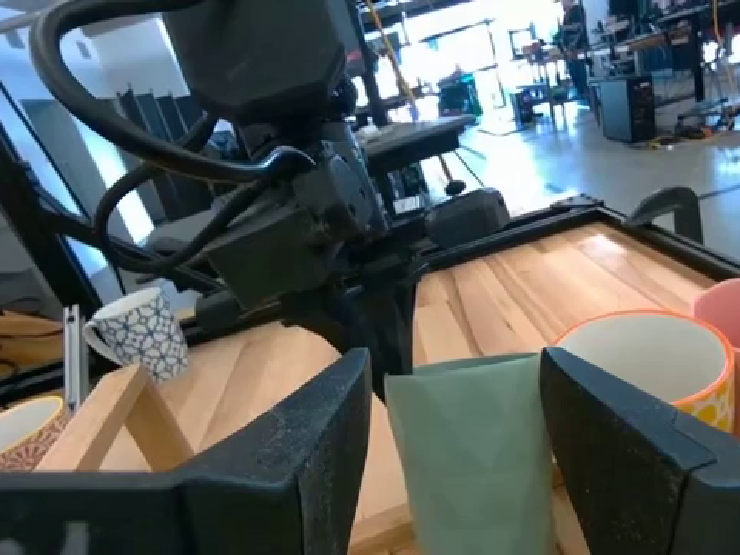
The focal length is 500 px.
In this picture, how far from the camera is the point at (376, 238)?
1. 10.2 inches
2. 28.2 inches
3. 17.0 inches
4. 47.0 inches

1

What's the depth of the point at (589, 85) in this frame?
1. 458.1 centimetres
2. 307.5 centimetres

1

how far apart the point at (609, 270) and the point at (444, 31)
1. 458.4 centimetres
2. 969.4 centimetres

1

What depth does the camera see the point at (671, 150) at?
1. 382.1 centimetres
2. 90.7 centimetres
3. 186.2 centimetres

1

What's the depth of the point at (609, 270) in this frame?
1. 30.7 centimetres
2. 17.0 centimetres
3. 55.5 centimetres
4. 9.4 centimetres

3

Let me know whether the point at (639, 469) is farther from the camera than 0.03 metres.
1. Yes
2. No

1

